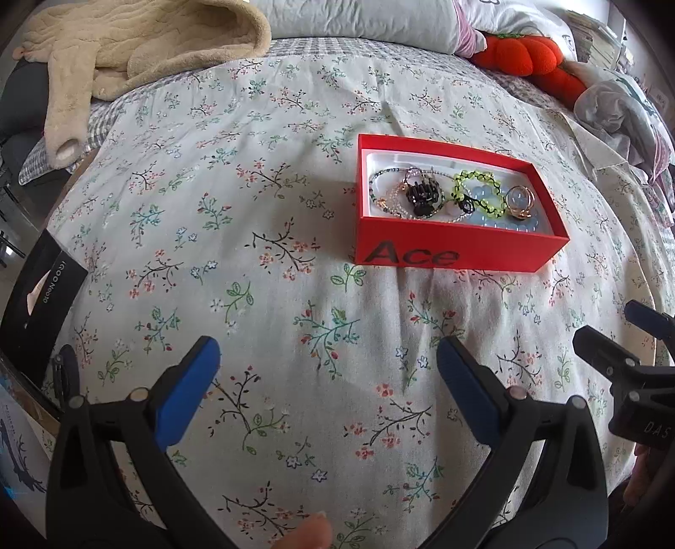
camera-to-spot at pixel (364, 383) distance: 15.7 centimetres.
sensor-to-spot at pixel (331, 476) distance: 12.1 centimetres.
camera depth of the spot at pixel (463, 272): 19.2 centimetres.
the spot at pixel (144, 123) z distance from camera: 36.1 centimetres.
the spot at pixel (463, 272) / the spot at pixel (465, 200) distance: 6.0 centimetres.
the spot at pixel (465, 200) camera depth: 16.7 centimetres.
